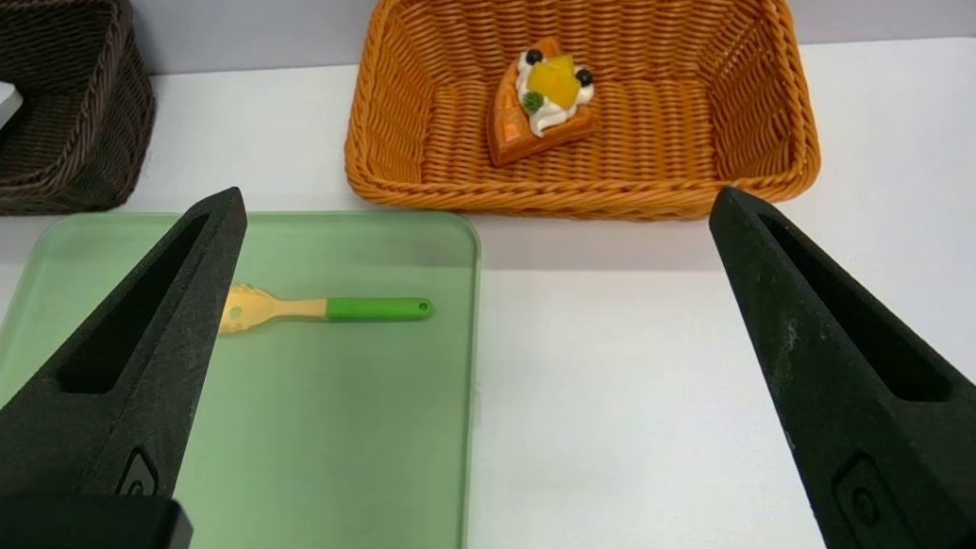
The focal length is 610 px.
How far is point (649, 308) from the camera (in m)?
0.422
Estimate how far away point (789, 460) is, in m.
0.364
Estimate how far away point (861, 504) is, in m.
0.072
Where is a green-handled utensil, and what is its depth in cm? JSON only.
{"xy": [252, 307], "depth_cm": 45.7}
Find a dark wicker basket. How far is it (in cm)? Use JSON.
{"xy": [46, 41], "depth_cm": 55.0}
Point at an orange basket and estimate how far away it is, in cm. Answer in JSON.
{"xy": [680, 37], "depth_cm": 47.3}
